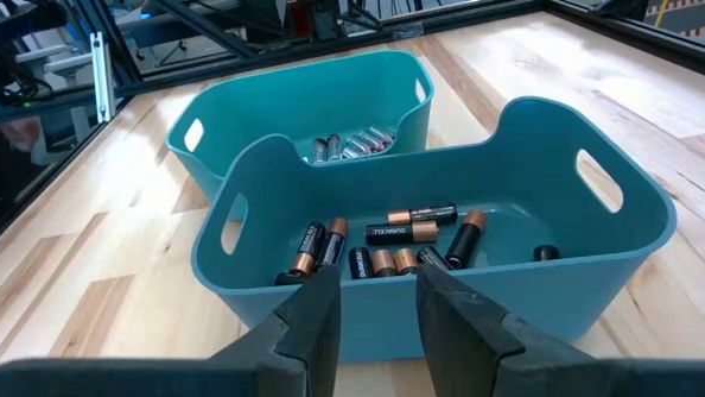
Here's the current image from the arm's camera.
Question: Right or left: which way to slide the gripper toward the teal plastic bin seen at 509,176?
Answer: right

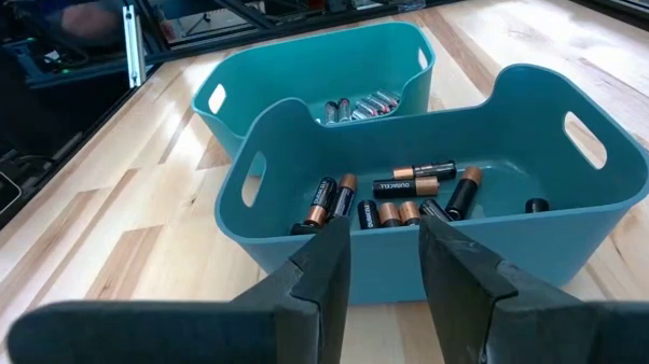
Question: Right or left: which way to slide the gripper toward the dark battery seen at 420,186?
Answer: right

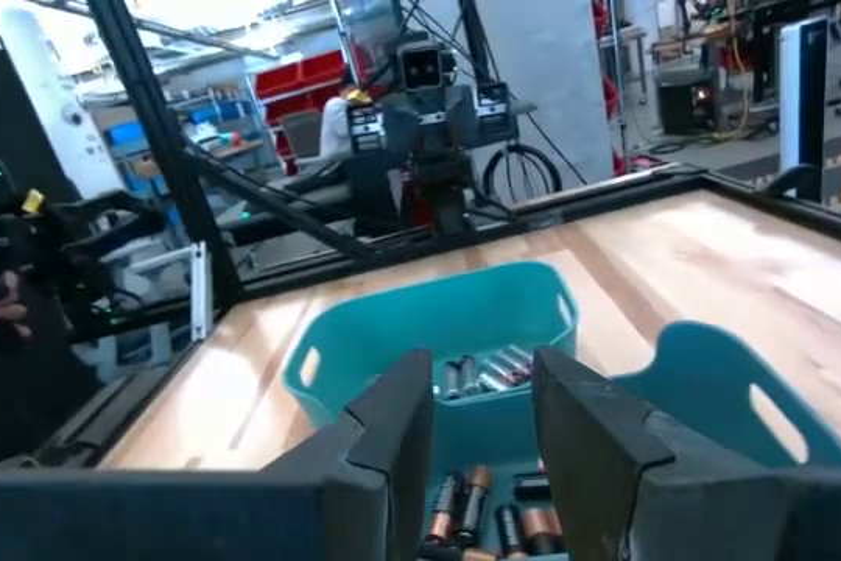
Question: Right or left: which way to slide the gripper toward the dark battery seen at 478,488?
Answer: right

